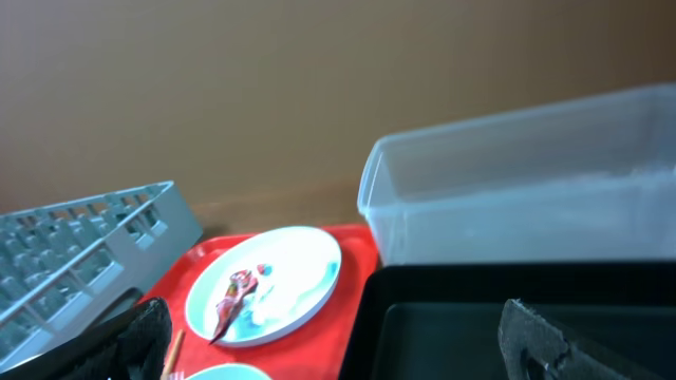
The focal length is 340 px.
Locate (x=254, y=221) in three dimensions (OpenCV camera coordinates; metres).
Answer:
(-0.134, 0.053, 0.571)

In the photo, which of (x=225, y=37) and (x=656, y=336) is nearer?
(x=656, y=336)

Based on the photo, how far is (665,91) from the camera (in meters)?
0.342

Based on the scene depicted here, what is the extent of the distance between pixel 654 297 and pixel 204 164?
2.166 feet

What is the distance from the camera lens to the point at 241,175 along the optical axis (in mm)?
673

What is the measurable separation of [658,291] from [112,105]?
2.614ft

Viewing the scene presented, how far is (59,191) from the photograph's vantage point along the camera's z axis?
2.495 feet

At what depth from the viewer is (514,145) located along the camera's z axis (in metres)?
0.402

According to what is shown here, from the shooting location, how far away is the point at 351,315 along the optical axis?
1.100ft

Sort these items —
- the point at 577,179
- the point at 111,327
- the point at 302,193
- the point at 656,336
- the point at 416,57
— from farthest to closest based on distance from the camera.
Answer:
the point at 302,193, the point at 416,57, the point at 577,179, the point at 656,336, the point at 111,327

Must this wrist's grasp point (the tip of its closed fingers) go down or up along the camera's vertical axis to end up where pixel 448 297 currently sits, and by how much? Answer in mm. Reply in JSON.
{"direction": "down", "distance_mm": 64}

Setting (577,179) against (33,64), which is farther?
(33,64)

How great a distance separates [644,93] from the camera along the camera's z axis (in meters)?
0.351

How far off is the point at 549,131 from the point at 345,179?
324 millimetres

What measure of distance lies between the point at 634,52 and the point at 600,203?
0.384 meters

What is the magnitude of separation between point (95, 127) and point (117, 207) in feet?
0.616

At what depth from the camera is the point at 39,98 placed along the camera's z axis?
0.651 metres

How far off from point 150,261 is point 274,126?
294mm

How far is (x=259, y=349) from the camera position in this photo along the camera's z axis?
32.7cm

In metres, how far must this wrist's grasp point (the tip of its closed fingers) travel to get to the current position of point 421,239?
0.221

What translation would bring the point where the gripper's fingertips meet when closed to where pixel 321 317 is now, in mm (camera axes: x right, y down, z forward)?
(-13, 93, 248)

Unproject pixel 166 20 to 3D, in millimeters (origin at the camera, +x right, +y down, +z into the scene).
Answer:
(-272, -273, 549)

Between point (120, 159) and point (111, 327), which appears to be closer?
point (111, 327)

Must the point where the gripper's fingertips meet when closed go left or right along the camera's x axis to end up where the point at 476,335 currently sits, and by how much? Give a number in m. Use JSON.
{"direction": "right", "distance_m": 0.116}

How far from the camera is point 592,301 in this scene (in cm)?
27.2

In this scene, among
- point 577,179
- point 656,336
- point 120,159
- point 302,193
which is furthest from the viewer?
point 120,159

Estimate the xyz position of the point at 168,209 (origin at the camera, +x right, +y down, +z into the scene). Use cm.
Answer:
(-25.2, 3.1, 51.7)
